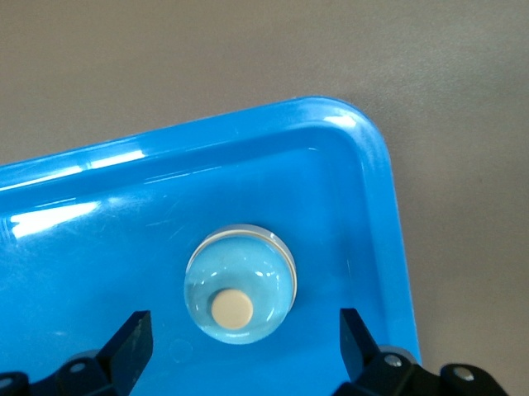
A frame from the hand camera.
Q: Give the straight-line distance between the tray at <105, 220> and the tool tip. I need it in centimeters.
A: 10.3 centimeters
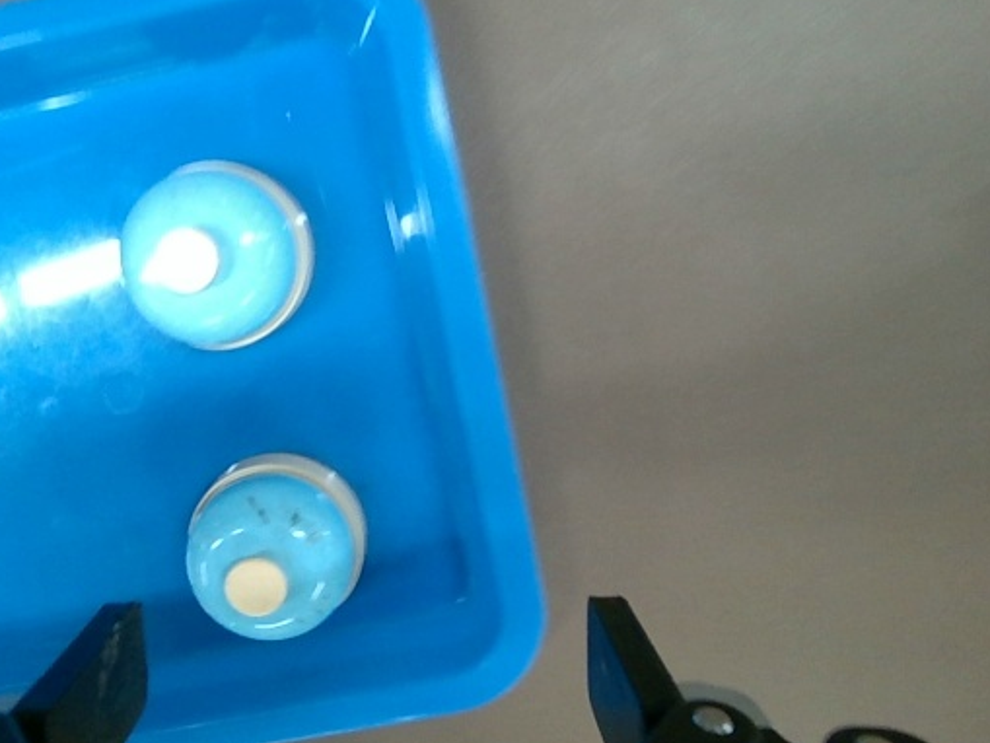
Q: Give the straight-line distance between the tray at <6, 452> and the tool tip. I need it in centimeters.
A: 19.1 centimeters
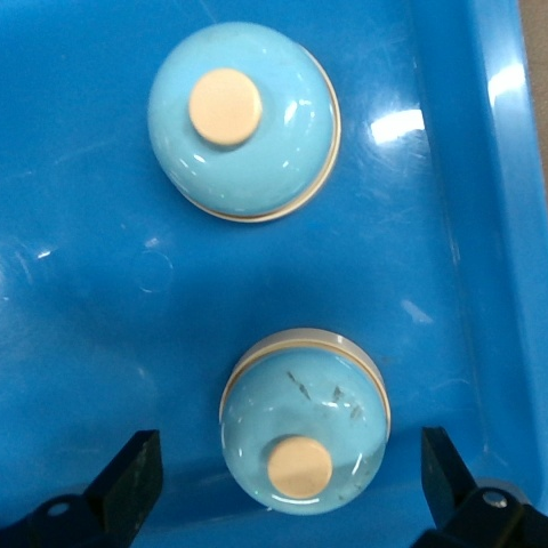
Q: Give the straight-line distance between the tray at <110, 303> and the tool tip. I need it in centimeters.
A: 8.7 centimeters
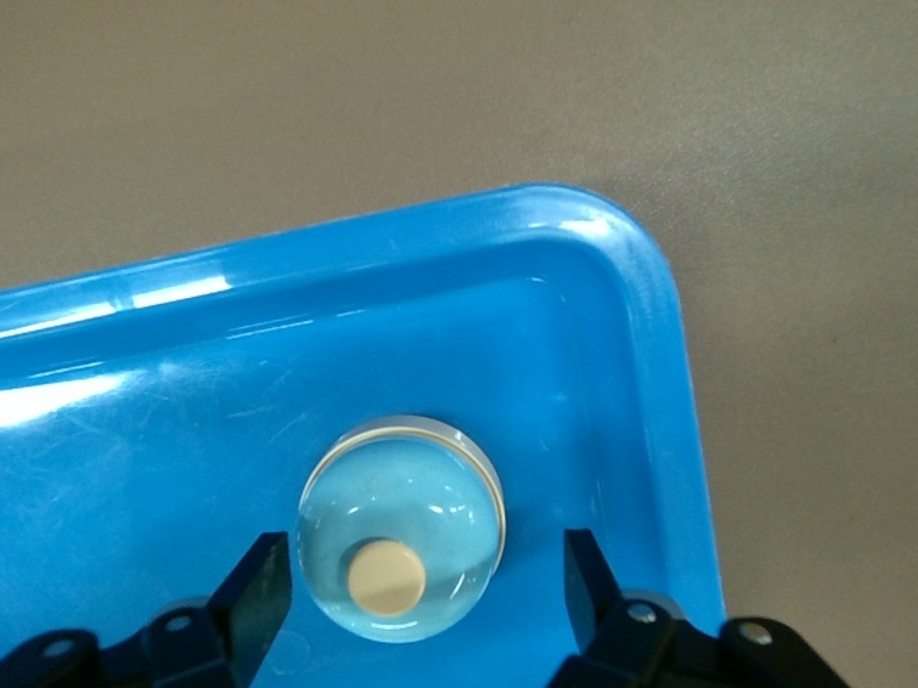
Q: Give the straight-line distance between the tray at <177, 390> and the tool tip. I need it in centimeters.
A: 9.4 centimeters
